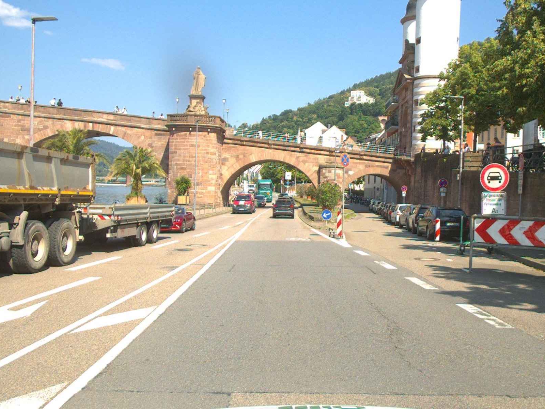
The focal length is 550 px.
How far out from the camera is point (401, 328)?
267 inches

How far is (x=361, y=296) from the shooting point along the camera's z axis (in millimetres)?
9090

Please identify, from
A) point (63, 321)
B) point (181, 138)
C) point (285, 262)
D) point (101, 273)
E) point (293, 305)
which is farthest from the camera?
point (181, 138)

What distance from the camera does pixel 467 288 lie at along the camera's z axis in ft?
32.4

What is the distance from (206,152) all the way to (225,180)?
5.84 meters

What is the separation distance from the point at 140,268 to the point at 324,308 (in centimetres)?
595

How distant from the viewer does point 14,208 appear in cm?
1149

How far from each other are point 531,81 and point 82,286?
15789mm

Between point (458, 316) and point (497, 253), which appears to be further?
point (497, 253)

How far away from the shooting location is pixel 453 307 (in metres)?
7.96

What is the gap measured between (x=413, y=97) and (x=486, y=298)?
57.2 meters

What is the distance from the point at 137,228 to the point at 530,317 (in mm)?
13354

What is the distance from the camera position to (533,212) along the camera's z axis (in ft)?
63.9

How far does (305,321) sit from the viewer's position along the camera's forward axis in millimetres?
7028

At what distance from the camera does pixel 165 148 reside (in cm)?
6557

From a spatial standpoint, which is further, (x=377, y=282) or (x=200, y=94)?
(x=200, y=94)

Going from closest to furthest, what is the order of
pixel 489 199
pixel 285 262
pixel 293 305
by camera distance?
pixel 293 305 → pixel 285 262 → pixel 489 199

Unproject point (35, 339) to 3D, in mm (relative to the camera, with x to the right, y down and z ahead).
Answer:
(-2607, 1421, 6157)

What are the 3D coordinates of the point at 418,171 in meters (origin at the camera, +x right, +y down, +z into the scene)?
(12.93, -2.75, 48.13)

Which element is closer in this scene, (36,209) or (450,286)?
(450,286)

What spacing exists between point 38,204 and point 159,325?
6.47m

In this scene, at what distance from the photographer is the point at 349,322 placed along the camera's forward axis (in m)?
6.90

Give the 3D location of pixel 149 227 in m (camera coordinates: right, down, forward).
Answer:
(-4.41, 0.77, 19.84)
